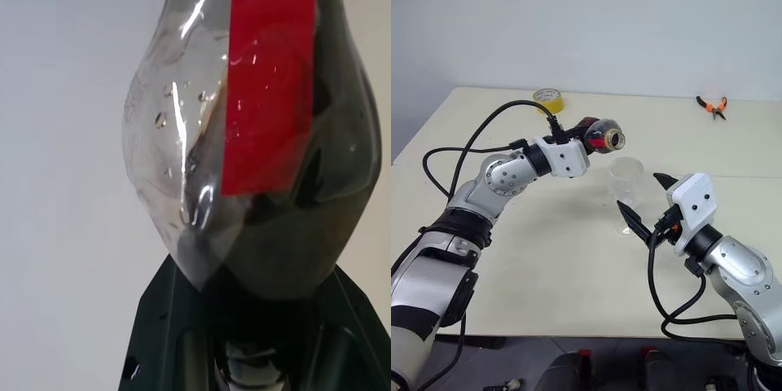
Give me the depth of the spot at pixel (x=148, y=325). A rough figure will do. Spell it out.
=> six centimetres
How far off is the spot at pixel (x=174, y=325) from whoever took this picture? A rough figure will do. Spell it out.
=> six centimetres
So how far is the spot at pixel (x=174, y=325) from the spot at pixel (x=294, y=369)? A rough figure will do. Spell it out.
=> three centimetres
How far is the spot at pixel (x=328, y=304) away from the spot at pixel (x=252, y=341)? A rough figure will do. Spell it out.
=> two centimetres
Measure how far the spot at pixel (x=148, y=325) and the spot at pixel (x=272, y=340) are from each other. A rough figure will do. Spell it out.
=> three centimetres
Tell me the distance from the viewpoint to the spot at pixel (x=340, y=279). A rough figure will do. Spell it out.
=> seven centimetres
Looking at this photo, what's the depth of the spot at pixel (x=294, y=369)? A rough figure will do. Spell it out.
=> seven centimetres
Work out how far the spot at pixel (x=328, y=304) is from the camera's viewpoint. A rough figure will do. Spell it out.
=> seven centimetres
